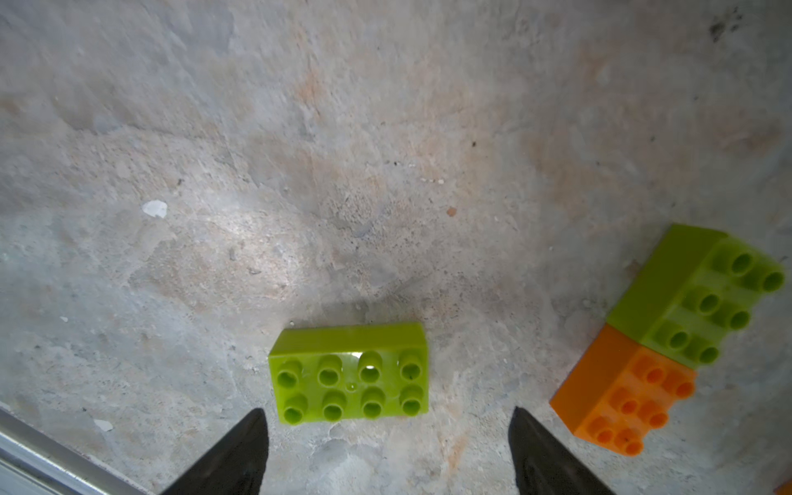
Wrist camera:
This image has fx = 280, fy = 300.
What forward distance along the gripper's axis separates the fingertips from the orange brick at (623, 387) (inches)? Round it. 1 in
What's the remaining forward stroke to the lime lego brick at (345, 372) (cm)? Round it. 2 cm
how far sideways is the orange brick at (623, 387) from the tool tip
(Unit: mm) 102 mm right
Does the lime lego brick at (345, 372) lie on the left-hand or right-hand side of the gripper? left
